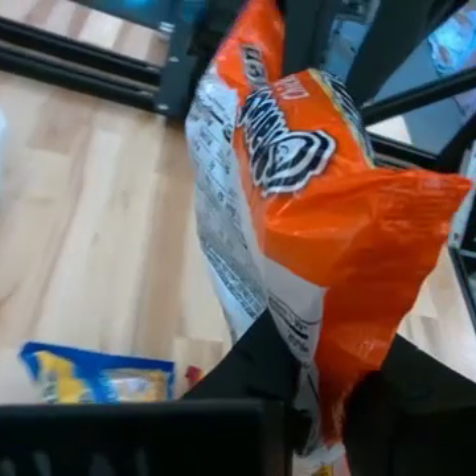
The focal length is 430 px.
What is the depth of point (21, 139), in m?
0.446
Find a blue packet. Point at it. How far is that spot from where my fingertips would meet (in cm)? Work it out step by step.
Where the fingertips would meet: at (312, 317), depth ≈ 11.0 cm
Blue packet: at (81, 376), depth ≈ 28.9 cm
Forward = object depth - fingertip depth = 28.9 - 11.0 = 17.9 cm
Right of the fingertips ≈ -14.0 cm
Down from the fingertips ≈ 7.2 cm
Distance = √(forward² + right² + down²) = √(17.9² + (-14.0)² + 7.2²) = 23.8 cm
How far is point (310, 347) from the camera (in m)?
0.073
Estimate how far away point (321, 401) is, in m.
0.078
